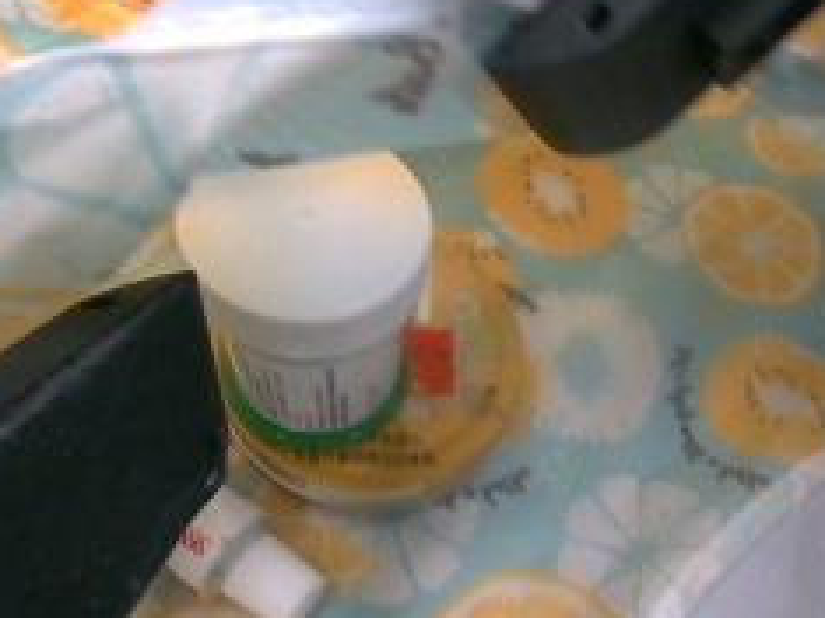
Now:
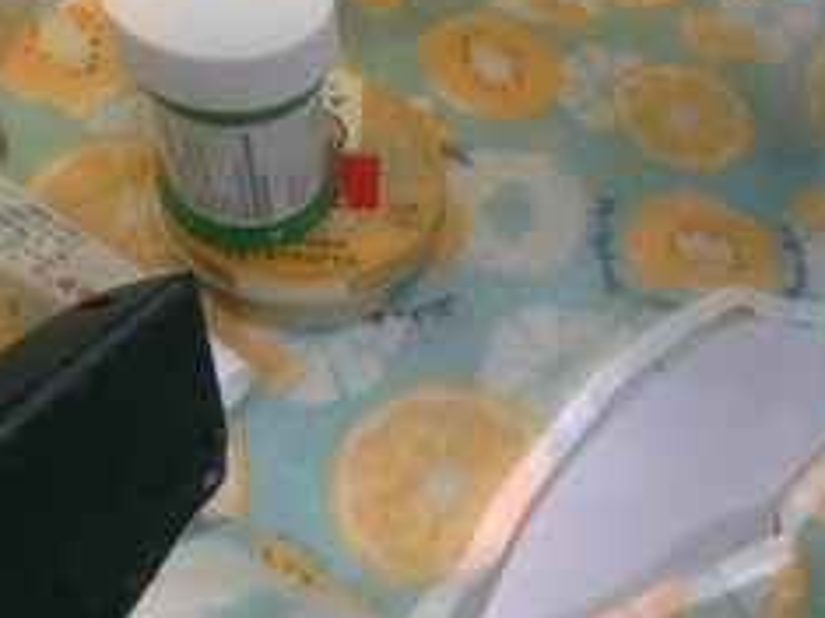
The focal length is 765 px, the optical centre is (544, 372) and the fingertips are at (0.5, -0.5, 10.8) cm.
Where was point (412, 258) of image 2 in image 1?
[490, 445]
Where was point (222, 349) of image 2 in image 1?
[283, 551]
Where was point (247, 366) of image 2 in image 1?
[316, 574]
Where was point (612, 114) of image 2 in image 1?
[681, 244]
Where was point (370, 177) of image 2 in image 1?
[443, 355]
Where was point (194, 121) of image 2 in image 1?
[275, 360]
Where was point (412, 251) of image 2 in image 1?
[489, 435]
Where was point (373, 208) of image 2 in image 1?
[449, 394]
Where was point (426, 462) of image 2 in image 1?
out of view
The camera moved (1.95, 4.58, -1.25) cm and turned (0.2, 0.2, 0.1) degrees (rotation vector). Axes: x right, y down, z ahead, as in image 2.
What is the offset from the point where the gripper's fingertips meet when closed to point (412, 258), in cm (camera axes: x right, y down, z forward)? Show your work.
Same point in image 1: (490, 445)
Lens distortion: small
With the camera's turn undone = (490, 445) rotated by (-0.2, -0.2, -0.1) degrees = (487, 448)
Parallax in y = 448 − 258 = 190 px
Pixels from centre = 448 − 372 = 76 px
Depth = (focal length × move down − pixels from centre × move ahead) ÷ parallax = (765 × 4.58 − 76 × (-1.25)) ÷ 190 = (3503.7 − (-95)) ÷ 190 = 3598.7 ÷ 190 = 18.9 cm
Right of the camera = (x − centre x) × depth ÷ focal length = (412 − 544) × 18.9 ÷ 765 = -3.3 cm
Down from the camera = (y − centre y) × depth ÷ focal length = (258 − 372) × 18.9 ÷ 765 = -2.8 cm
Offset = (right, down, depth) − fingertips = (-3.3, -2.8, 18.9) − (0.5, -0.5, 10.8) = (-3.8, -2.3, 8.1) cm
Would the fingertips close on that exact spot? no
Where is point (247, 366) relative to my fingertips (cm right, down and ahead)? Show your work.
Same point in image 1: (316, 574)
Lens distortion: small
With the camera's turn undone = (316, 574) rotated by (-0.2, -0.2, -0.1) degrees = (313, 577)
Parallax in y = 577 − 366 = 211 px
Pixels from centre = 577 − 372 = 205 px
Depth = (focal length × move down − pixels from centre × move ahead) ÷ parallax = (765 × 4.58 − 205 × (-1.25)) ÷ 211 = (3503.7 − (-256.25)) ÷ 211 = 3759.95 ÷ 211 = 17.8 cm
Right of the camera = (x − centre x) × depth ÷ focal length = (247 − 544) × 17.8 ÷ 765 = -6.9 cm
Down from the camera = (y − centre y) × depth ÷ focal length = (366 − 372) × 17.8 ÷ 765 = -0.1 cm
Offset = (right, down, depth) − fingertips = (-6.9, -0.1, 17.8) − (0.5, -0.5, 10.8) = (-7.4, 0.4, 7.0) cm
Would the fingertips close on that exact spot? no
